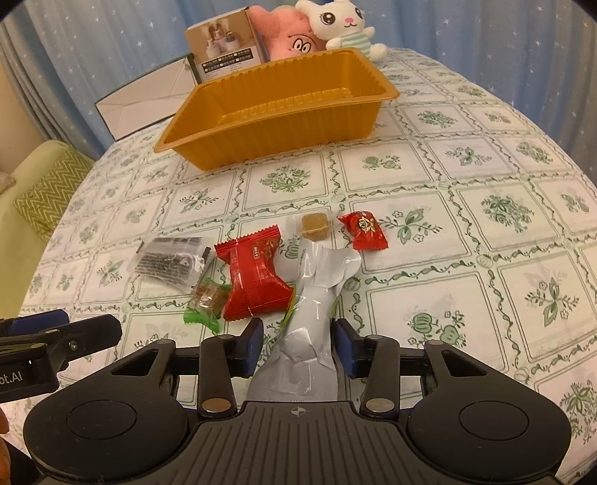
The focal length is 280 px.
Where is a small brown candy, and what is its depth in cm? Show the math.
Position in the image: (314, 225)
Edges: (301, 226), (331, 226)
Size in the image = 331 - 301 = 30 px
Actual size ≈ 2.4 cm
Distance = focal length · actual size / size in the image = 280 · 2.4 / 30 = 22.4 cm
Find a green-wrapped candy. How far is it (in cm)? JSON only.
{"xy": [205, 300], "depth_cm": 18.9}
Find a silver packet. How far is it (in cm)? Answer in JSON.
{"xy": [312, 328], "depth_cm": 13.1}
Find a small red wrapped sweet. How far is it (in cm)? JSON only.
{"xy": [364, 230], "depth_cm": 19.2}
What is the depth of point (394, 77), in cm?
39.9
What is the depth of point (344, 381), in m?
0.134
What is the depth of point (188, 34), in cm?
39.7
